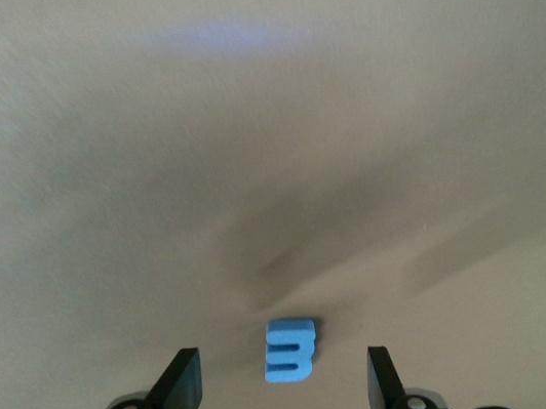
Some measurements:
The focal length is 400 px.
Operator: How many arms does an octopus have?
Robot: Eight
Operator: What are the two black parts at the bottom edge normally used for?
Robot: They are gripper fingers, used to grasp and hold objects.
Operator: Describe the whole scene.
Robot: A small blue piece shaped like a letter m or a number 3 lies on a plain beige-grey surface. Two dark gripper fingers reach in from the bottom edge, one on either side of it. Soft shadows fall across the surface, and there is a faint bluish glow near the top.
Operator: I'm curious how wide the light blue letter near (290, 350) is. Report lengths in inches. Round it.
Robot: 1
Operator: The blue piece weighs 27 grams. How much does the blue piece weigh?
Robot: 27 grams
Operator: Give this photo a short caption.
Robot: Gripper above a plain surface
